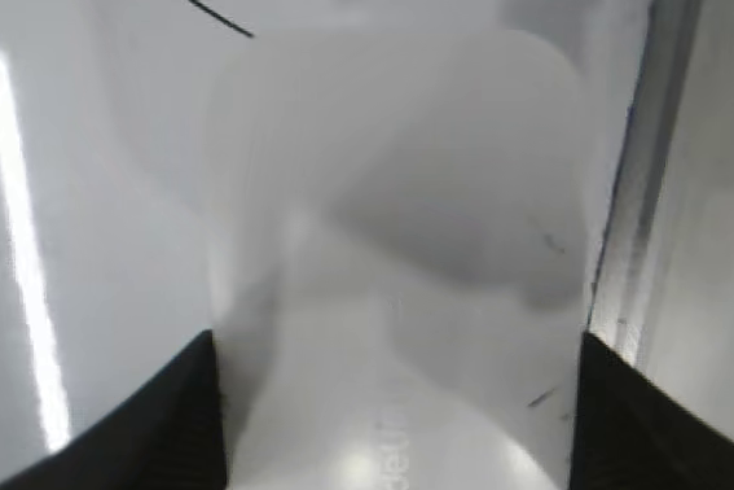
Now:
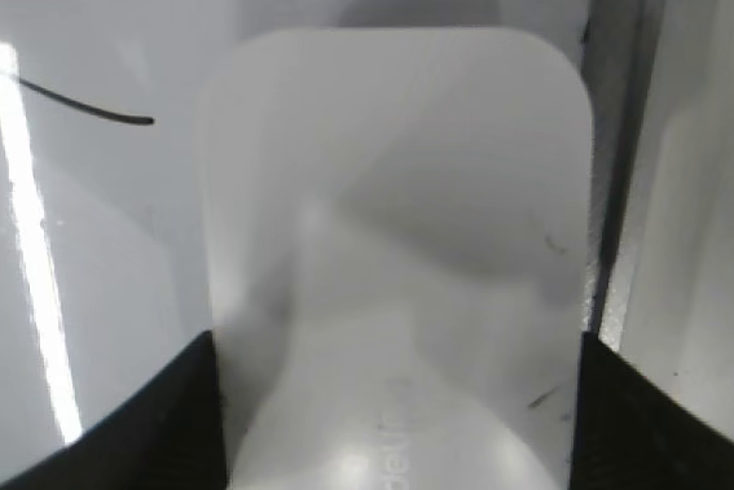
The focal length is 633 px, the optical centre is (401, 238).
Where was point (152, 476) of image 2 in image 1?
on the gripper
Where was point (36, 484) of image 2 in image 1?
on the gripper
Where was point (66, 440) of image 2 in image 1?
hidden
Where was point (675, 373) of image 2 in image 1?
[710, 278]
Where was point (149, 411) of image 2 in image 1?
on the gripper
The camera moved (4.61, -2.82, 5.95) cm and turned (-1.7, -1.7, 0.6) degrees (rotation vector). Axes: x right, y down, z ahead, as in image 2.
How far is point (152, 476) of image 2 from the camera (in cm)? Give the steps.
Same point in image 1: it moves with the camera, so can't triangulate
Depth by eye ≈ 8.1 cm
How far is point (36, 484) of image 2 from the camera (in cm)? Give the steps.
Same point in image 1: it moves with the camera, so can't triangulate
Depth by eye ≈ 7.2 cm
